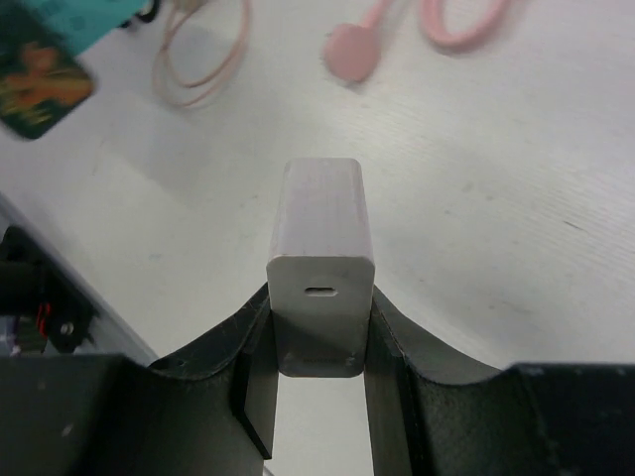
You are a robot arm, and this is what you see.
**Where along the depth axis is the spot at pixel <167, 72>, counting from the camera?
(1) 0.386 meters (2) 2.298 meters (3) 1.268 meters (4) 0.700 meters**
1

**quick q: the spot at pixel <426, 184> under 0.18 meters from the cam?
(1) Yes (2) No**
2

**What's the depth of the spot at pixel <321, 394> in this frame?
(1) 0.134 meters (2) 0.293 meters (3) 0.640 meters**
2

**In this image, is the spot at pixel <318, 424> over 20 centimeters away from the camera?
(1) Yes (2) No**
1

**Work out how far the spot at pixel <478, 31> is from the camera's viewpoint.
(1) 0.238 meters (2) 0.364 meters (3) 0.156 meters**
1

